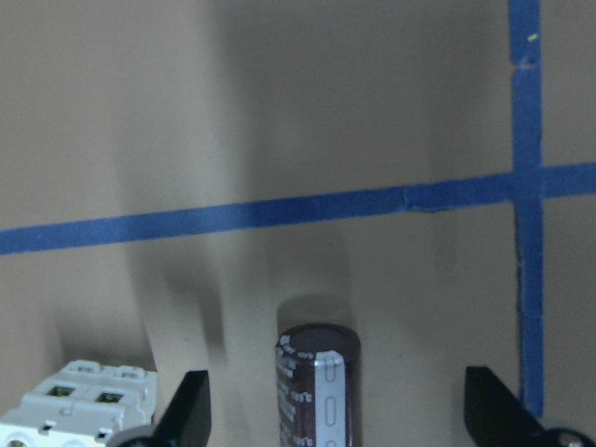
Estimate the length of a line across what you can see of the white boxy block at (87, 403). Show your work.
Physical size ~ 4.6 cm
Edge pixels: (20, 403), (155, 403)
Apparent size = 155 - 20 = 135 px
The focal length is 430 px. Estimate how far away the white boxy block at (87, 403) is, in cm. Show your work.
Distance = focal length * physical size / apparent size = 430 * 4.6 / 135 = 14.7 cm
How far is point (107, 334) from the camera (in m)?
0.173
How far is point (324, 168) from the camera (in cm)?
15.6
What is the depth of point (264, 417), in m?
0.177
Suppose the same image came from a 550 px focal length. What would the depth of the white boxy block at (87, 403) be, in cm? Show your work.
Distance = focal length * physical size / apparent size = 550 * 4.6 / 135 = 18.7 cm
